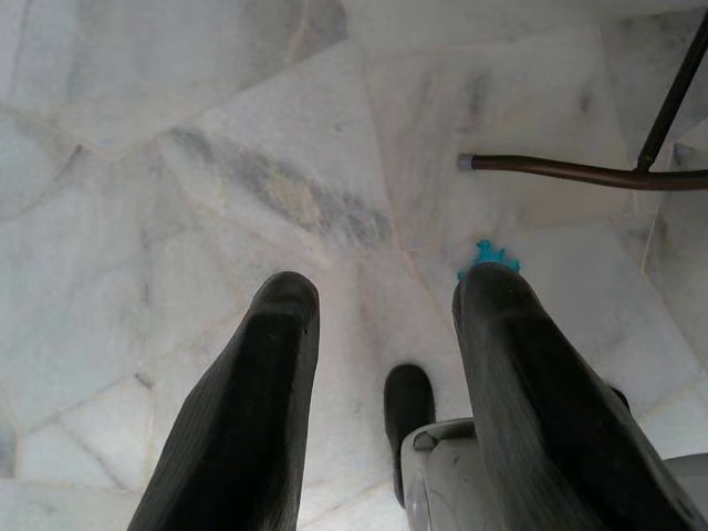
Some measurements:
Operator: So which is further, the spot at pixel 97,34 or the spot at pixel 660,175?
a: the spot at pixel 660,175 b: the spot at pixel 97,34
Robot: b
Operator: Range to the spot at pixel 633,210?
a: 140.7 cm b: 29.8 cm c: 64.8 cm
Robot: c
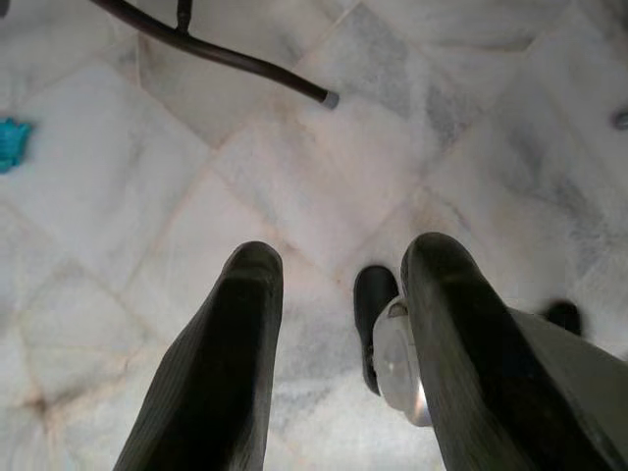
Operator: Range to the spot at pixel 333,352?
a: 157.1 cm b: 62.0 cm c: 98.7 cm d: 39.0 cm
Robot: b
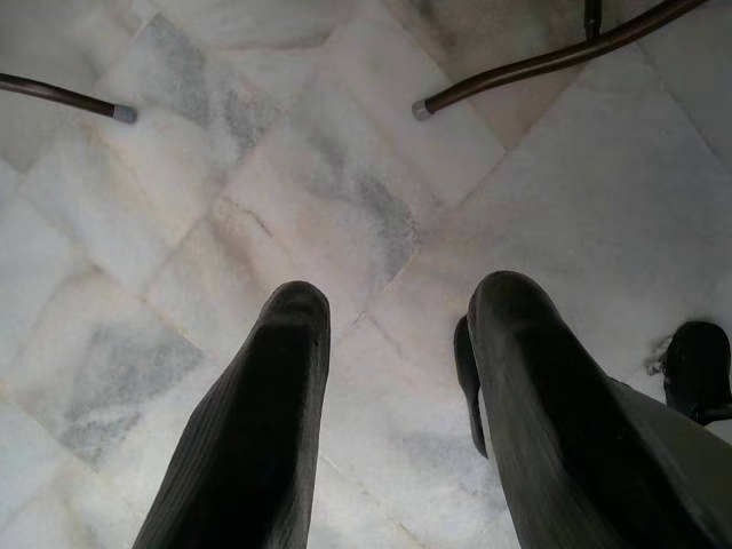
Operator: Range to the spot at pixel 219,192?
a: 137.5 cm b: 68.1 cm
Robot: b
